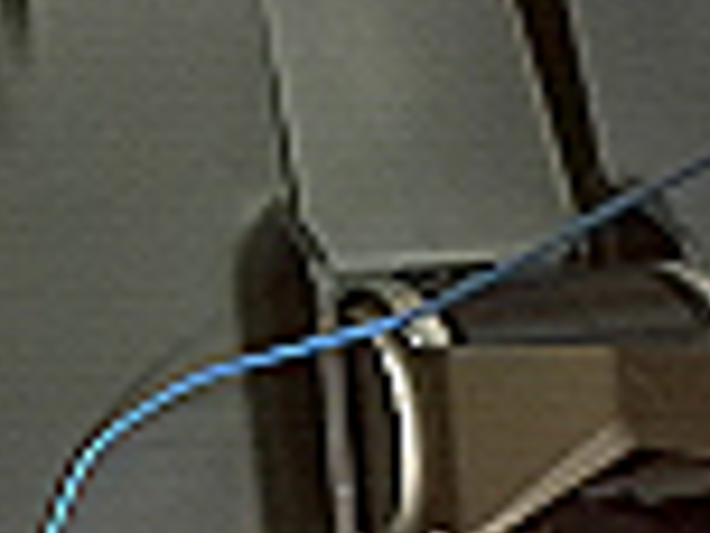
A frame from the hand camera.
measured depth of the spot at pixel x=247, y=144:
443 mm
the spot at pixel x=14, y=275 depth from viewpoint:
389 mm
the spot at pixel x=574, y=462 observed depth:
301 mm
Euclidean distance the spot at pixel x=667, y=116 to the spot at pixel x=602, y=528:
335 mm
